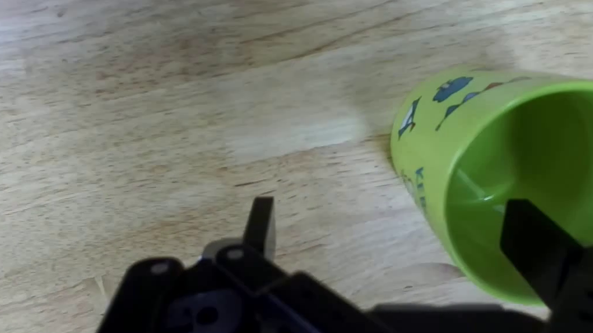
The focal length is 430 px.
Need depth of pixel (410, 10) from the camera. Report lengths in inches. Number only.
9
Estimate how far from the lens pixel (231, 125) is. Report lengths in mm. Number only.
237
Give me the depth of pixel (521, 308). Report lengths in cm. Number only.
26
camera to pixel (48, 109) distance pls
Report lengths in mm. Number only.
236
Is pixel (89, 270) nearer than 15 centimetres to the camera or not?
Nope.
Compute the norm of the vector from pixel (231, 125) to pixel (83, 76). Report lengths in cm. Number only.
8
